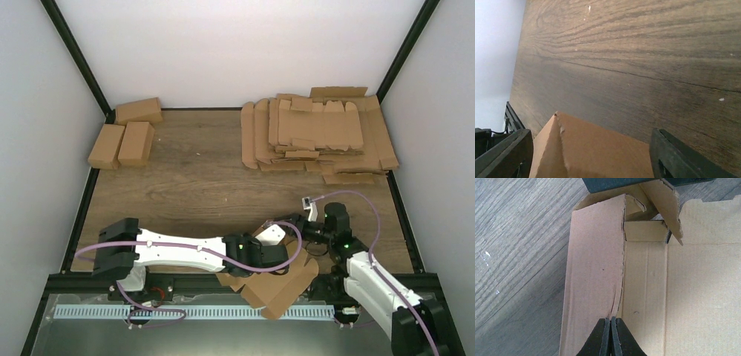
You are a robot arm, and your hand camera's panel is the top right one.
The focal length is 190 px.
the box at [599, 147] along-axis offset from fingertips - 0.6 centimeters.
